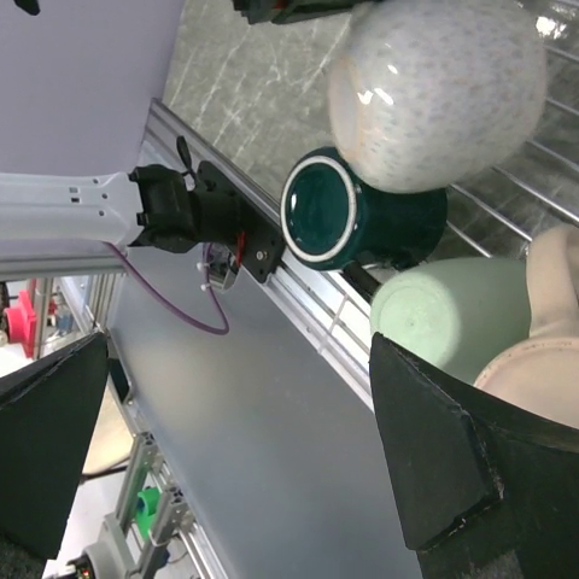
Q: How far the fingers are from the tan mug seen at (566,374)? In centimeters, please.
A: around 10.9cm
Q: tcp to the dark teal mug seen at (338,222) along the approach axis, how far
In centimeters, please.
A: around 14.3cm
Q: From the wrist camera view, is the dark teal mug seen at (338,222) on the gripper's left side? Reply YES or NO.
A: NO
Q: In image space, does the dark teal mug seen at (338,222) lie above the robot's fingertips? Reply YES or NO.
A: YES
